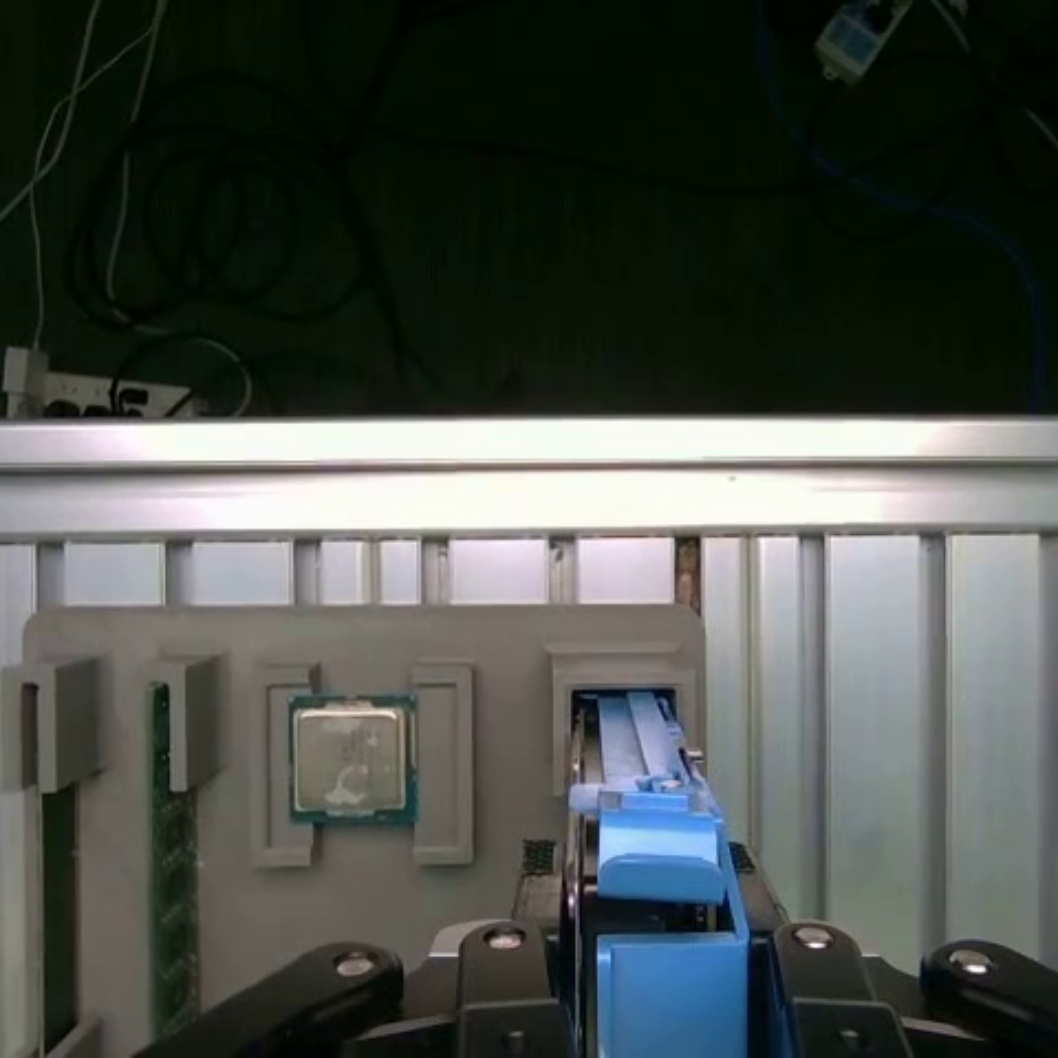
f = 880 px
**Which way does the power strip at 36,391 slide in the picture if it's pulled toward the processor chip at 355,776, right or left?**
Right

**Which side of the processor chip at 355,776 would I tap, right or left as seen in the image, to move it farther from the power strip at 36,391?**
Left

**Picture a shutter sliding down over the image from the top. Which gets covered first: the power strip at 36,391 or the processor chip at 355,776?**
The power strip

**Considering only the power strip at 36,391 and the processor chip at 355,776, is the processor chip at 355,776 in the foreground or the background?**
The foreground

